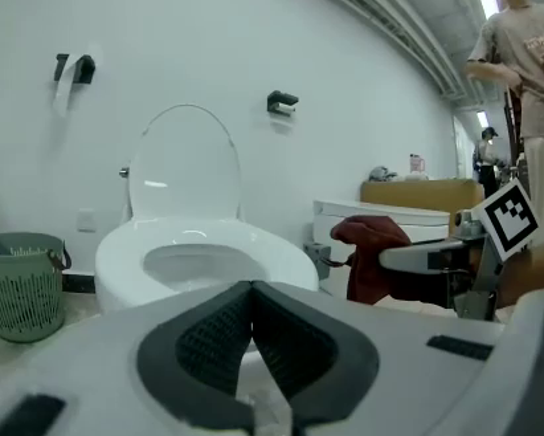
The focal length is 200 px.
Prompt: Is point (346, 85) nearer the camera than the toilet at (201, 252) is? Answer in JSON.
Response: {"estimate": false}

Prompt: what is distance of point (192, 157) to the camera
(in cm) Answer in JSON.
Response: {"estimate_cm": 59.5}

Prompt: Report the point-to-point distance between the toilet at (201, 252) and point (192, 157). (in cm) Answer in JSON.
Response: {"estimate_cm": 31.5}

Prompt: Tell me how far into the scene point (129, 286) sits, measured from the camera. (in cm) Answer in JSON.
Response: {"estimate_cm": 16.6}

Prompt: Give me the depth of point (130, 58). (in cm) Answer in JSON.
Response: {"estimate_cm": 64.5}

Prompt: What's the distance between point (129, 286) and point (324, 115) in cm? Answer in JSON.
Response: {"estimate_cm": 149.3}

